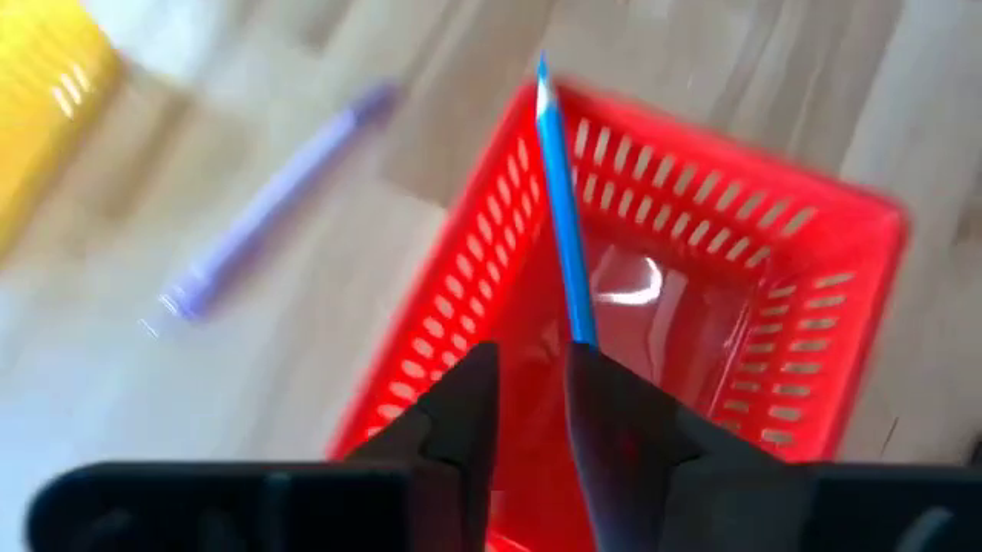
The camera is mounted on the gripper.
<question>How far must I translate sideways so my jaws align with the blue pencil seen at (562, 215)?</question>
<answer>1.0 centimeters to the right</answer>
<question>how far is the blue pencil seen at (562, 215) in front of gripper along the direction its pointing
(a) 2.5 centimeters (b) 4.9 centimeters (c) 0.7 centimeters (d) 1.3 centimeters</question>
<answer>(b) 4.9 centimeters</answer>
